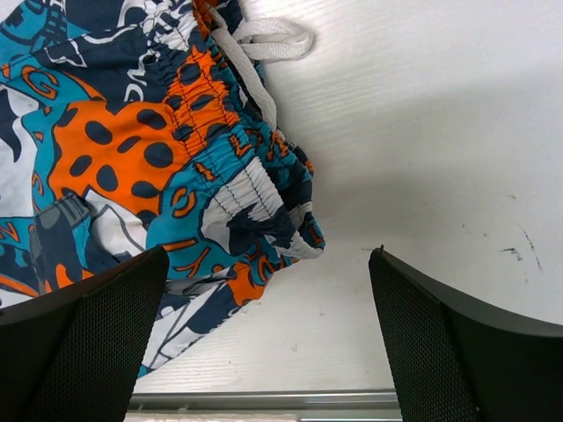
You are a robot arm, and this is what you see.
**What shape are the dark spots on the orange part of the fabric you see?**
Rounded ovals

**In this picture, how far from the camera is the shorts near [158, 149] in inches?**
Roughly 6.5 inches from the viewpoint.

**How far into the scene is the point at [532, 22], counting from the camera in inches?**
6.4 inches from the camera.

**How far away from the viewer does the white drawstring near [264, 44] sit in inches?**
About 7.2 inches from the camera.

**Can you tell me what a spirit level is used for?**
A spirit level is used to check whether a surface is perfectly horizontal or vertical.

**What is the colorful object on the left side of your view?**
It is a patterned piece of clothing with a gathered elastic waistband.

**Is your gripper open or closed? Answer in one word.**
Open

